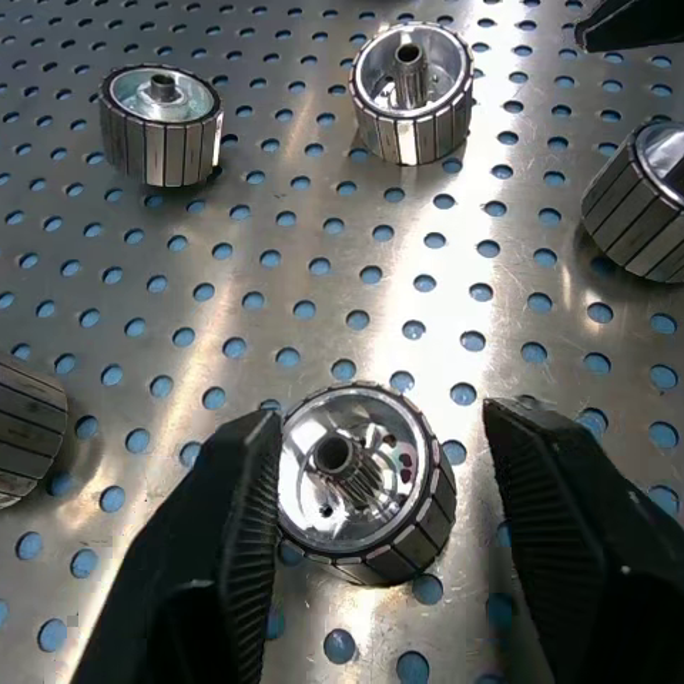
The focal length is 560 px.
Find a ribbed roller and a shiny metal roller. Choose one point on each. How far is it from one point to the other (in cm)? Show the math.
Ribbed roller: at (163, 114), depth ≈ 18.3 cm
Shiny metal roller: at (409, 81), depth ≈ 17.8 cm
Gap across the image ≈ 8.1 cm
Depth gap = 18.3 - 17.8 = 0.5 cm
Total distance = sqrt(gap across the image^2 + depth gap^2) = sqrt(8.1^2 + 0.5^2) = 8.1 cm
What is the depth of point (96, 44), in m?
0.267
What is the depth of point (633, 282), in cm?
16.4
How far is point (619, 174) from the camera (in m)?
0.152
